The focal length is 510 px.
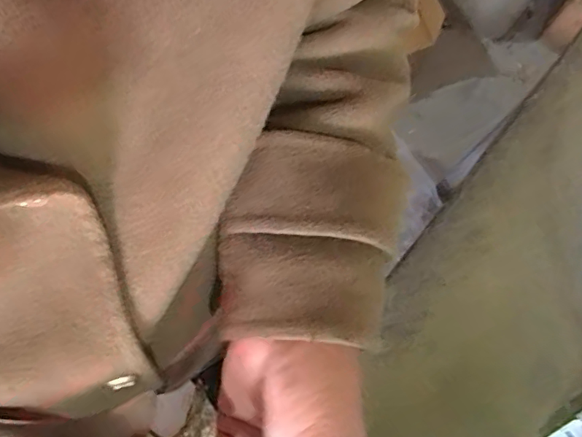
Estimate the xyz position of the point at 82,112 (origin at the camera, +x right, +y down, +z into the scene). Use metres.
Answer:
(-0.074, -0.038, 0.176)

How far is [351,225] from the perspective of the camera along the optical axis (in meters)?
0.238

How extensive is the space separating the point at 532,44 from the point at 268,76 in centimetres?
129.1

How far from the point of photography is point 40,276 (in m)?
0.205

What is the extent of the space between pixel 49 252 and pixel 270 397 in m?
0.113

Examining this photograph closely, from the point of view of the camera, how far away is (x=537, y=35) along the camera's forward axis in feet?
4.167

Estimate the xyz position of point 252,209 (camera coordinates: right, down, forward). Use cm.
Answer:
(-1.9, -0.5, 25.0)

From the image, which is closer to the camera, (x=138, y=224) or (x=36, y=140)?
(x=36, y=140)

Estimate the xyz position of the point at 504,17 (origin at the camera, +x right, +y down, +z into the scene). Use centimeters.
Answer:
(48.6, -46.0, 122.1)

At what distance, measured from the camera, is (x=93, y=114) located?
0.589ft

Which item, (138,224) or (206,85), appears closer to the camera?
(206,85)

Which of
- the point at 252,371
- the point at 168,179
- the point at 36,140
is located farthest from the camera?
the point at 252,371

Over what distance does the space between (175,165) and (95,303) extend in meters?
0.070

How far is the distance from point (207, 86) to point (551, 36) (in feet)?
4.235

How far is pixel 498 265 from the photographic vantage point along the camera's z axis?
38.0cm

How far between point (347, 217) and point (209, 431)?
0.116 metres

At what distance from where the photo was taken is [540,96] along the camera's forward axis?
0.431 m

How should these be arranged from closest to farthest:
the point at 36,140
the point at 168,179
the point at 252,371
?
the point at 36,140
the point at 168,179
the point at 252,371

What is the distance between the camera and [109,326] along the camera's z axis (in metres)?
0.209

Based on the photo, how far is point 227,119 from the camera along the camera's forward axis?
183mm

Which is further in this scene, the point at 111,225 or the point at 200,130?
the point at 111,225

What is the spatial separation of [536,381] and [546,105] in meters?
0.211

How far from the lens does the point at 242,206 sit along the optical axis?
0.252 metres
